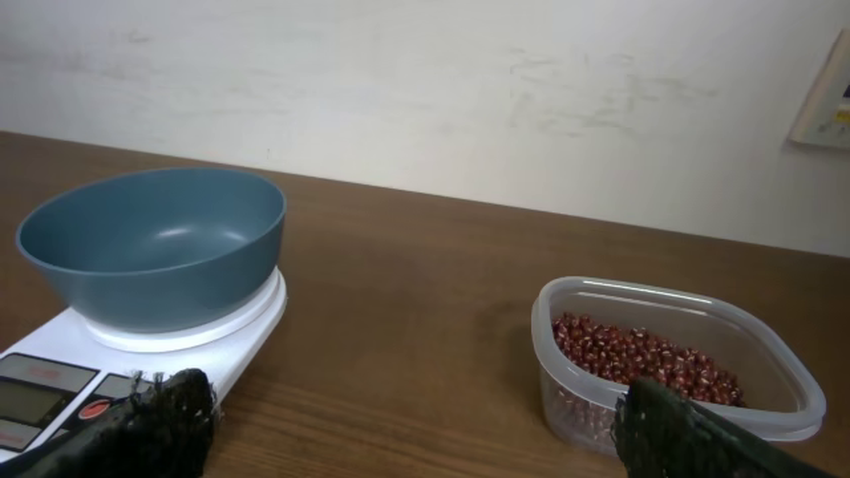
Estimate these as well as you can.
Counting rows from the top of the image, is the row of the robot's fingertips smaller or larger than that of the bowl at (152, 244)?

Larger

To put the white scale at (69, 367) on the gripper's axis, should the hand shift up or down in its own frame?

Down

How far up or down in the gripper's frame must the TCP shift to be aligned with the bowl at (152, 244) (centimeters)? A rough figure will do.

Down by 9 cm

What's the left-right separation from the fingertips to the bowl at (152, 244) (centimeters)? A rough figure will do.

Left by 23 cm

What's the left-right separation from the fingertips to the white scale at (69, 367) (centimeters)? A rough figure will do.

Left by 23 cm

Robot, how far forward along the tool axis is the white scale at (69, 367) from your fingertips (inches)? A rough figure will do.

6 in

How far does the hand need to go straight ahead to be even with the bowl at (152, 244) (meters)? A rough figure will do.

0.26 m

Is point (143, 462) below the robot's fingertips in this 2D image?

Yes

